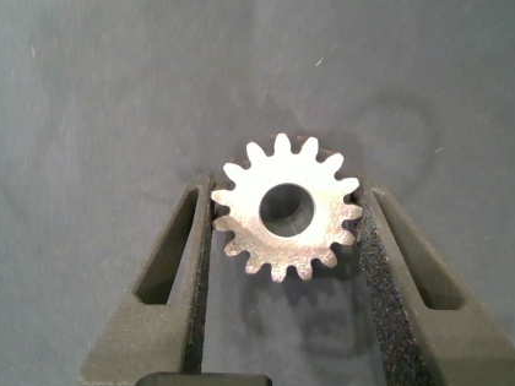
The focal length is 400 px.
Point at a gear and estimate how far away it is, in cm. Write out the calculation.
Location: (282, 232)
Edge pixels: (284, 133), (290, 264)
Apparent size = sqrt((290 - 284)^2 + (264 - 133)^2) = 131 px
Real size ≈ 4.2 cm
Depth = focal length * real size / apparent size = 400 * 4.2 / 131 = 12.8 cm
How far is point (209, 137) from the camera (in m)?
0.154
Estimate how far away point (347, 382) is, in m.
0.162
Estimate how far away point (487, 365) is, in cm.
6.7
